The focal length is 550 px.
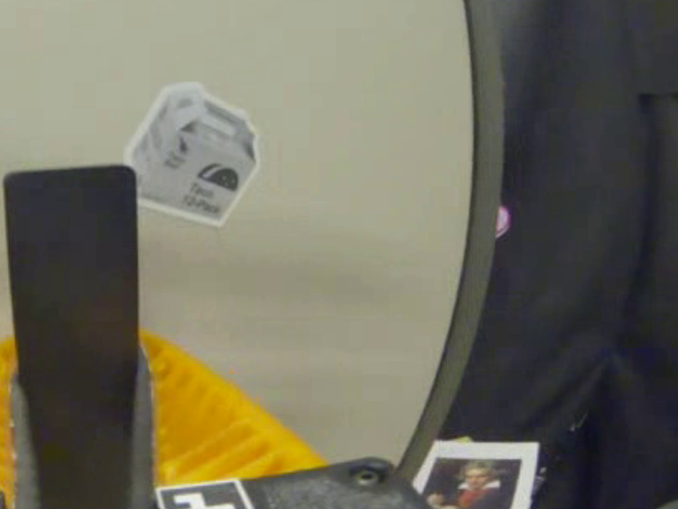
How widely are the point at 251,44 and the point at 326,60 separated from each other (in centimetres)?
2.7

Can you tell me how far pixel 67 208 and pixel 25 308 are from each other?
0.094 feet

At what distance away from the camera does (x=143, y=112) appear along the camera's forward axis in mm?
146

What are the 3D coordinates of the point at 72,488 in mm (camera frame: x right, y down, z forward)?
(-63, 80, 127)

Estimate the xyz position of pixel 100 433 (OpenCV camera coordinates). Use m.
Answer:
(-0.056, 0.056, 0.125)

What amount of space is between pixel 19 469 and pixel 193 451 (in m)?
0.031

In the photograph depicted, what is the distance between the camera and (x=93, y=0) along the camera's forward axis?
0.129m

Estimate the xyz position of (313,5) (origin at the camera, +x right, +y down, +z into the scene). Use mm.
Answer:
(-3, -90, 160)

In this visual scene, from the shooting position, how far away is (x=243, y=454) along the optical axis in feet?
0.301

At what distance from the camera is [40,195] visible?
0.100 m

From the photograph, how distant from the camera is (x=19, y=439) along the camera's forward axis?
8.5 centimetres

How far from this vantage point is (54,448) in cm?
11.9

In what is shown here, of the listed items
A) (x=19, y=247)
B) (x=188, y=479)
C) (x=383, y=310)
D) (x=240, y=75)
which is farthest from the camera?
(x=383, y=310)

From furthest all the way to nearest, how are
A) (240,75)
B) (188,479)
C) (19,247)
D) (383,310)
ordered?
(383,310) > (240,75) > (19,247) > (188,479)

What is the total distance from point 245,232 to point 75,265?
70 mm

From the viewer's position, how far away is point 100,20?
132mm

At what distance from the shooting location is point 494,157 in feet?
0.702

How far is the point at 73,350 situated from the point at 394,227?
4.83 inches

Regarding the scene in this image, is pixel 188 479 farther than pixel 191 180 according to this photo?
No

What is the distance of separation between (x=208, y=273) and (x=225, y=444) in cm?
8.9

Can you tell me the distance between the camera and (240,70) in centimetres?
15.6

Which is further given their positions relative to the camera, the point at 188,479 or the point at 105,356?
the point at 105,356

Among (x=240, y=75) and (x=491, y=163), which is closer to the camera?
(x=240, y=75)
